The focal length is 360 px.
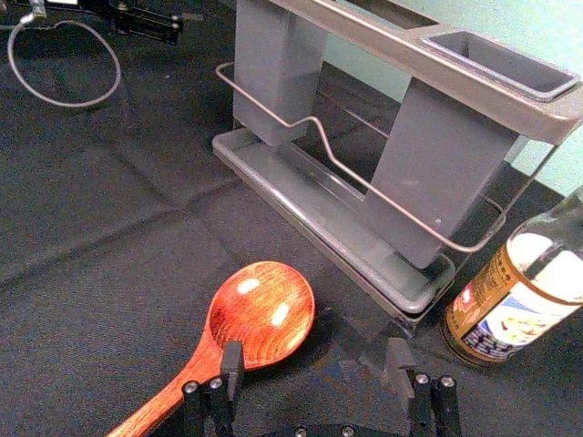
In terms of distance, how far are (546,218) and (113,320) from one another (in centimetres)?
25.4

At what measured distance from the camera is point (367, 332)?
9.52 inches

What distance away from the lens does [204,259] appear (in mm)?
265

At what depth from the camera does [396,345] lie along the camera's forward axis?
15.0cm

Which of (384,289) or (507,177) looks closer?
(384,289)

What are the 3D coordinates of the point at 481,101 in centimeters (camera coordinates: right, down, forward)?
(8.2, -5.0, 15.2)

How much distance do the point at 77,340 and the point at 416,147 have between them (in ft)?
0.74

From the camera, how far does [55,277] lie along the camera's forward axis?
0.24m

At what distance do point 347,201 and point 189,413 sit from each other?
22.6 centimetres

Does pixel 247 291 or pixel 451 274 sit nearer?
pixel 247 291

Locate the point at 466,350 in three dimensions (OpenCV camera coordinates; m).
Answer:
(0.112, 0.084, 0.227)

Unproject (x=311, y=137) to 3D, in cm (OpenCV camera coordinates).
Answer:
(2.4, -9.2, 40.1)

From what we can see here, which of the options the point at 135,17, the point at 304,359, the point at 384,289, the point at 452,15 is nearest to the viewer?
the point at 304,359

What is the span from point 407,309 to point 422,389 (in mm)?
113

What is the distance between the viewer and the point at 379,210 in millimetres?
234

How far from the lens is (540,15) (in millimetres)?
574

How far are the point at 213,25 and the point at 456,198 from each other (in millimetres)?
543

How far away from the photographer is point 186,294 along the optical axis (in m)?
0.24

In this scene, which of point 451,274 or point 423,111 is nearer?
point 423,111

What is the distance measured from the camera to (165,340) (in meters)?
0.22

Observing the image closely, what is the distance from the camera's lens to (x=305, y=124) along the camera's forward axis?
0.986 feet

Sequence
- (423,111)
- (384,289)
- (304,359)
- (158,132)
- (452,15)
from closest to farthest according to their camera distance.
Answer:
(423,111) → (304,359) → (384,289) → (158,132) → (452,15)

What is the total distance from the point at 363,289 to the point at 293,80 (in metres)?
0.16
